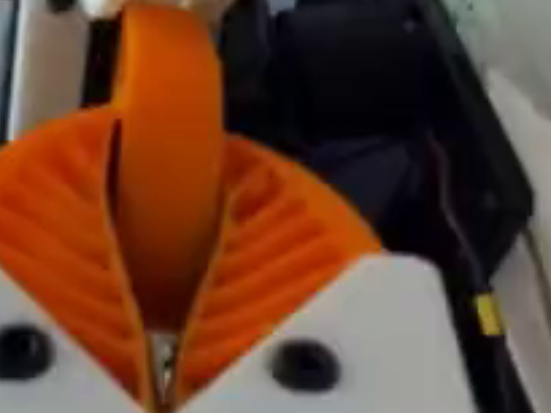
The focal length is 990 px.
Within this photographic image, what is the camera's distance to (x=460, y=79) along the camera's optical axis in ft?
1.40

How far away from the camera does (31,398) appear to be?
0.14m

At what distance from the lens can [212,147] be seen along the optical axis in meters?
0.18

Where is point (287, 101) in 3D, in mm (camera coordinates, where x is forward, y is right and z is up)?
(440, 5, 47)

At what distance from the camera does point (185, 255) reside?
0.18m

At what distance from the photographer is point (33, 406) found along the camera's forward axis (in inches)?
5.29

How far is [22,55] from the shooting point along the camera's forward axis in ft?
0.85

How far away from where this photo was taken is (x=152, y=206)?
0.18 m

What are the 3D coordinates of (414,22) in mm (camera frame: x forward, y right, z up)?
(453, 62, 83)

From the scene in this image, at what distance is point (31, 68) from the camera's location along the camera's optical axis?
0.849ft

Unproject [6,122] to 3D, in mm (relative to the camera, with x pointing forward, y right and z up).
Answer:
(286, -80, 25)

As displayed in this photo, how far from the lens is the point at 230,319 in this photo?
161mm
